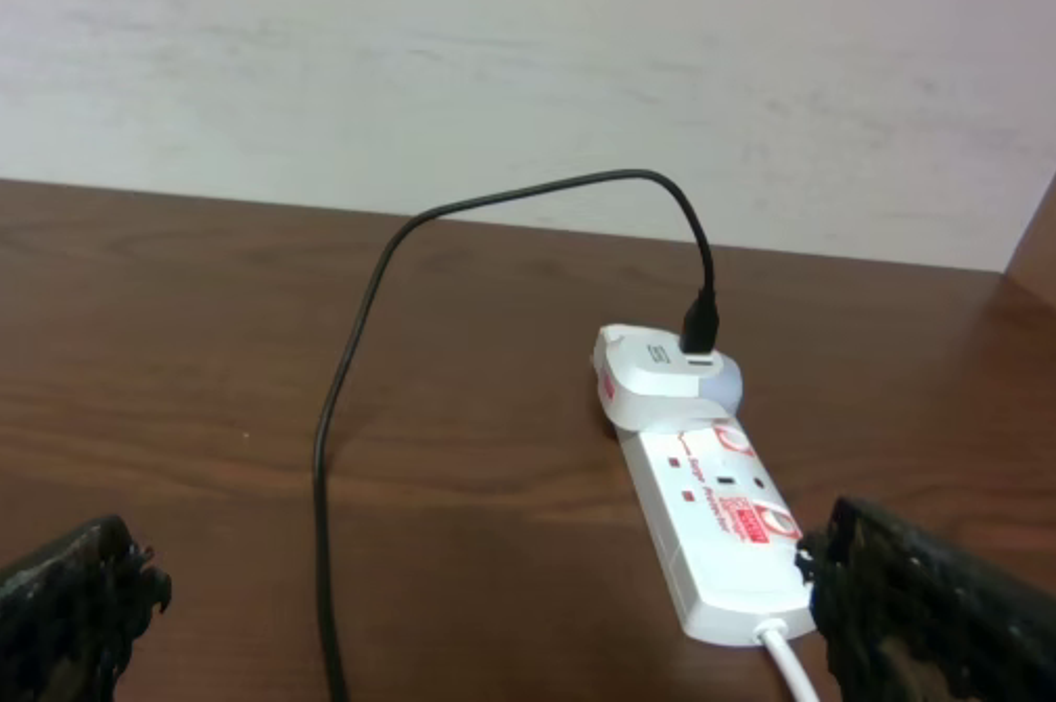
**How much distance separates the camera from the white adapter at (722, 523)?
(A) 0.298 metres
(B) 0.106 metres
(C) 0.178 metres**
A

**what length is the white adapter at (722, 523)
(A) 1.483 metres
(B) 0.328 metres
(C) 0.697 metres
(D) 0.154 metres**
D

